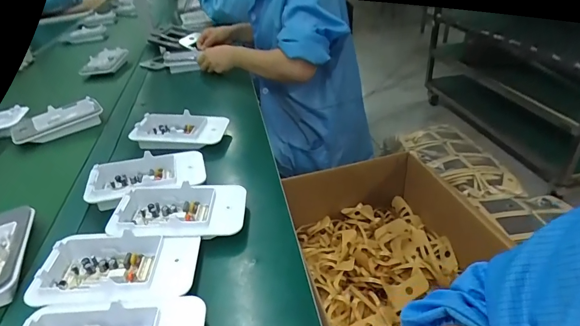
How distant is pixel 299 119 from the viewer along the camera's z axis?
1099 millimetres

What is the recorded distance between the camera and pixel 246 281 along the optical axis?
16.53 inches

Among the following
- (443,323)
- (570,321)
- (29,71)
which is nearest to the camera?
(570,321)

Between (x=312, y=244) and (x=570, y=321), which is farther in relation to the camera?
(x=312, y=244)

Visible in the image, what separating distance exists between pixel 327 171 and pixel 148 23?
87.4 cm

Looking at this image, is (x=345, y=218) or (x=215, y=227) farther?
(x=345, y=218)

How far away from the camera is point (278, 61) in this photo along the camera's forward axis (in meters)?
0.929

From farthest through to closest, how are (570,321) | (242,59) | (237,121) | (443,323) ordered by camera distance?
(237,121) > (242,59) > (443,323) > (570,321)

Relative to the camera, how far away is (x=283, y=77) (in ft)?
3.236

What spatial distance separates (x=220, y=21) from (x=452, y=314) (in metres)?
1.502

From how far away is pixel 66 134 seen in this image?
0.799 meters

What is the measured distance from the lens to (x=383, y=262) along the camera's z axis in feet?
3.006

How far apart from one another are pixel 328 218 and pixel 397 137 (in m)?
0.662

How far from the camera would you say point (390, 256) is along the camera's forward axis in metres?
0.933

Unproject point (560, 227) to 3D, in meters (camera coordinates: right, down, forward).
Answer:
(0.212, 0.051, 0.283)

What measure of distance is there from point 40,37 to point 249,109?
155.2cm

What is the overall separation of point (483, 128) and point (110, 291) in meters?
1.985

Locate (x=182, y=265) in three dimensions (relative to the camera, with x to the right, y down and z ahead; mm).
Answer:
(-126, 120, 424)

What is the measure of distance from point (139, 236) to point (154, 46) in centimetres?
103.9

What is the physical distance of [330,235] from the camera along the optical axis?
105.4 centimetres

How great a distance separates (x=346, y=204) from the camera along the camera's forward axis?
1128mm

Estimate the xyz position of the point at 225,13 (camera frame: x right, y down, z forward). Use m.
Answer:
(-0.279, -0.643, 1.550)
